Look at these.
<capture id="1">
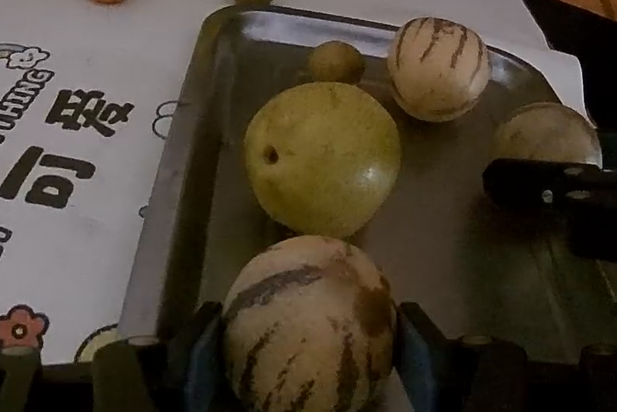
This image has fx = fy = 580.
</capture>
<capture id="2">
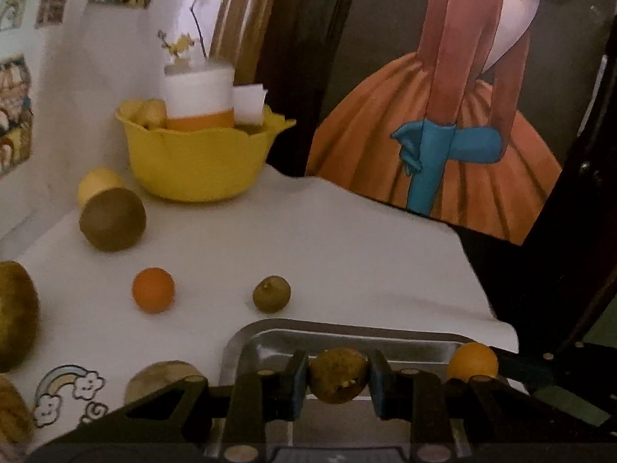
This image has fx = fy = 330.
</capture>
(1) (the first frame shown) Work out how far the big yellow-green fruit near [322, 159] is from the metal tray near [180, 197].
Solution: 2.1 in
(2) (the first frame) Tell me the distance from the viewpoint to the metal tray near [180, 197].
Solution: 7.7 in
